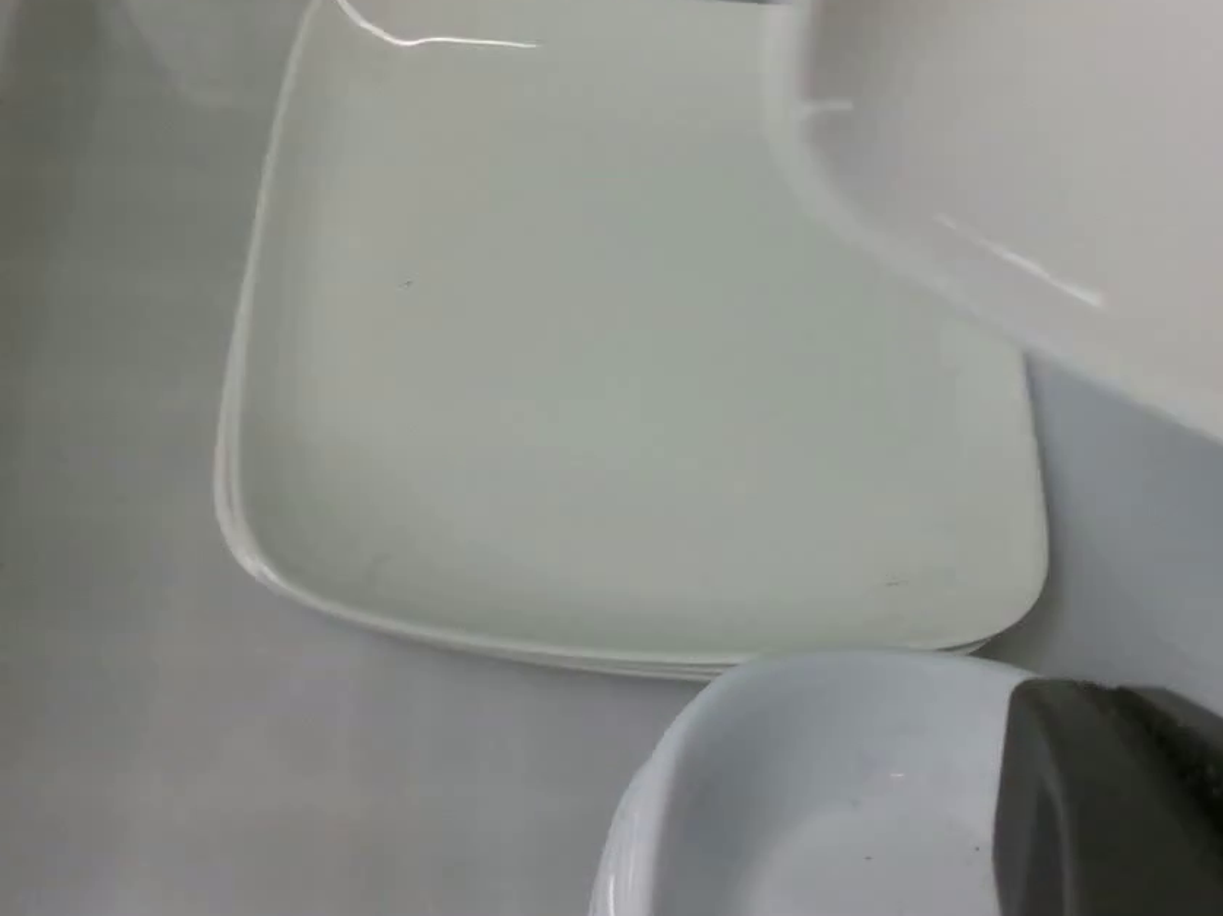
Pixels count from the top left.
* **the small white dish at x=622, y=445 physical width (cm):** 24
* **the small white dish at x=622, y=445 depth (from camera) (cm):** 39
